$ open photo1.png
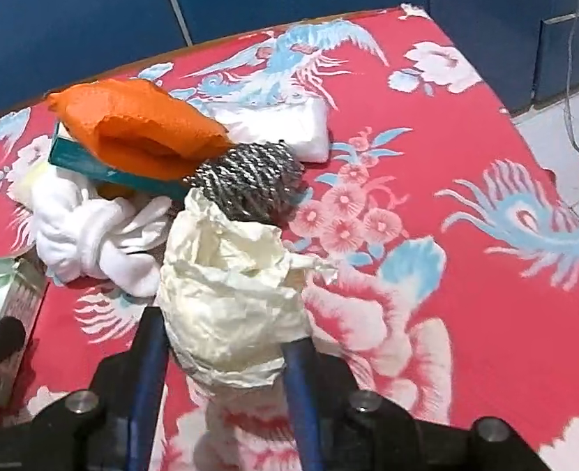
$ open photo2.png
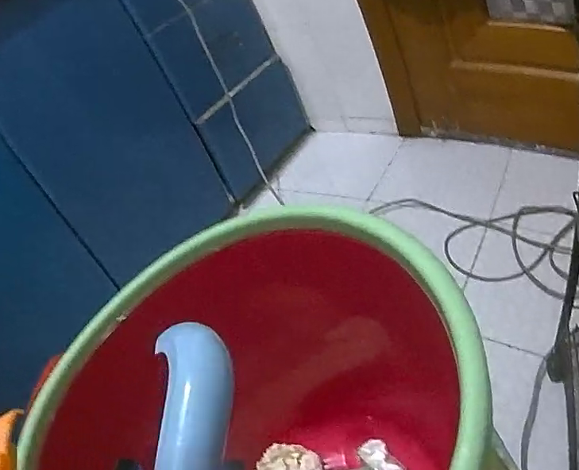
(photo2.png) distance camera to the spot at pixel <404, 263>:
225mm.
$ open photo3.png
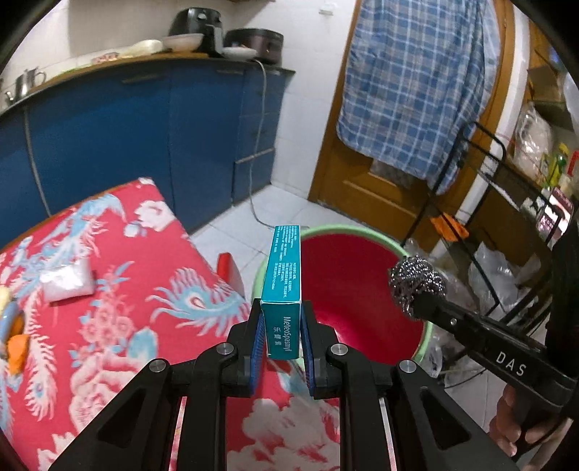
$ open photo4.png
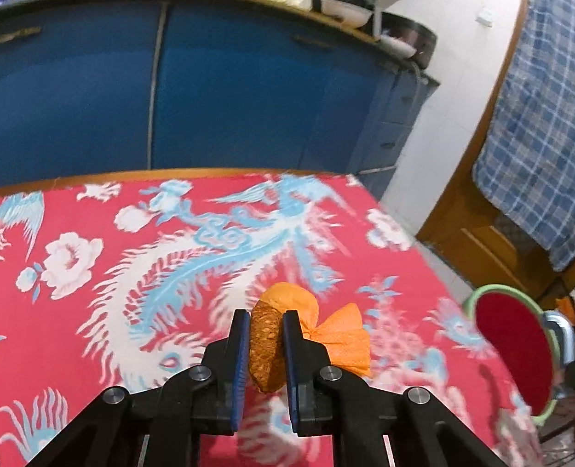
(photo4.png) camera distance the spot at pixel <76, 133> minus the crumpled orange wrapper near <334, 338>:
233mm.
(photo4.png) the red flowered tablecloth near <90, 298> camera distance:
169mm.
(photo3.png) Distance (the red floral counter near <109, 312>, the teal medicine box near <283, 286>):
177mm.
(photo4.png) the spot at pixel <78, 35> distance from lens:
261mm.
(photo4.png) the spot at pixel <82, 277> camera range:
179mm.
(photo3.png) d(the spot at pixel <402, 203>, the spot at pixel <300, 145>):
688mm.
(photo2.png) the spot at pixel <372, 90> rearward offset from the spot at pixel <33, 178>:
487mm.
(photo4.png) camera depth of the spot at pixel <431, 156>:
1260mm.
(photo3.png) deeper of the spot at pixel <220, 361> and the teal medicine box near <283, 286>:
The teal medicine box near <283, 286>.
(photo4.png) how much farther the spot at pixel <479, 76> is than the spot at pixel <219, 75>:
440mm.
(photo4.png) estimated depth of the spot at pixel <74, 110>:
337mm.
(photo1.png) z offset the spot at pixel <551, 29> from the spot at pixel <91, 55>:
307mm.
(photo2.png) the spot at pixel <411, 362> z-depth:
293mm.
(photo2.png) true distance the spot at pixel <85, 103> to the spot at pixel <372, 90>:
748mm.
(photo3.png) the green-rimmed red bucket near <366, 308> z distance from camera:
404mm.
